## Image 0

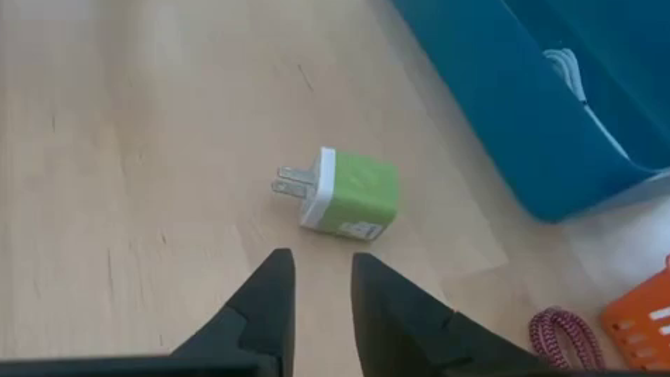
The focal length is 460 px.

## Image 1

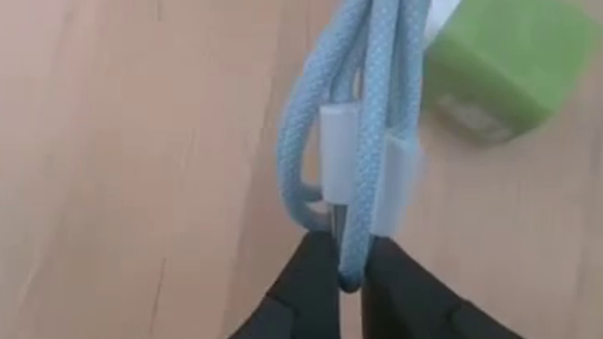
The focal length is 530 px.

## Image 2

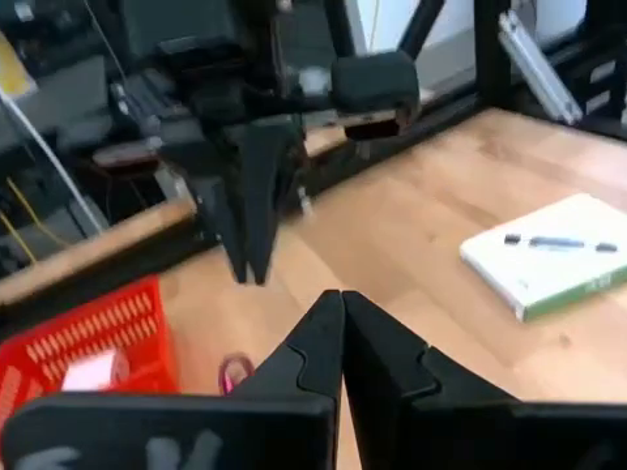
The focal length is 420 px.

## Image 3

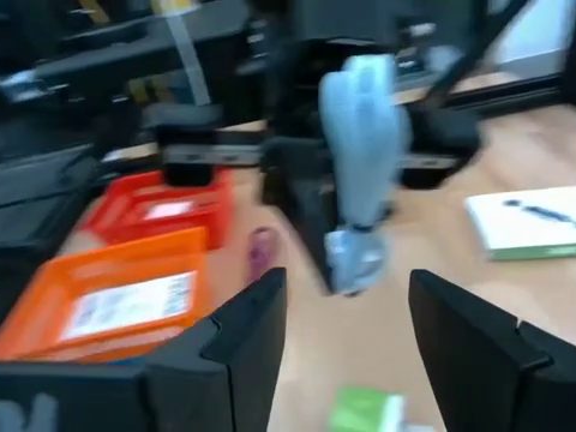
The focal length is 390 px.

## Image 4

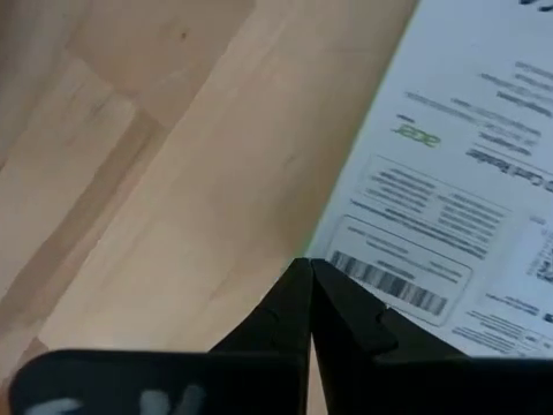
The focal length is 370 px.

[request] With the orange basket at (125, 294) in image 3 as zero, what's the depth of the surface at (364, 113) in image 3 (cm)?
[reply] Looks like -26.6 cm.
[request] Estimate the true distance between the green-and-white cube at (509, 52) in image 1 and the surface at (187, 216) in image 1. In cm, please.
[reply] Roughly 8.8 cm in a straight line.
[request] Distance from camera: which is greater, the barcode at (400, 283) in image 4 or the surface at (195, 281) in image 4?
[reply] The surface at (195, 281) in image 4 is further.
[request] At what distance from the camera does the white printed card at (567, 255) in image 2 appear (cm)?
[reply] Its depth is about 33.2 cm.
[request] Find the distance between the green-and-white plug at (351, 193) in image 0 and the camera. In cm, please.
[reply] The green-and-white plug at (351, 193) in image 0 sits about 20.5 cm away.
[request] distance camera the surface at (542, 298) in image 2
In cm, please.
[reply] Looks like 30.7 cm.
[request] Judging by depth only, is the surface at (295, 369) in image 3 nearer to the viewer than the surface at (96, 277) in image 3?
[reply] yes
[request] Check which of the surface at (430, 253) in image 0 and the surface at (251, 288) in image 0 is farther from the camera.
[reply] The surface at (430, 253) in image 0.
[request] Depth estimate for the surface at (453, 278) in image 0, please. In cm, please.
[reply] Looks like 23.9 cm.
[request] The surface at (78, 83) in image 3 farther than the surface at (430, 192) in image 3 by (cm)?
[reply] 40.4 cm.
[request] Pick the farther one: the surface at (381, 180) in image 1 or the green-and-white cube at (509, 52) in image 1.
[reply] I'd go with the green-and-white cube at (509, 52) in image 1.
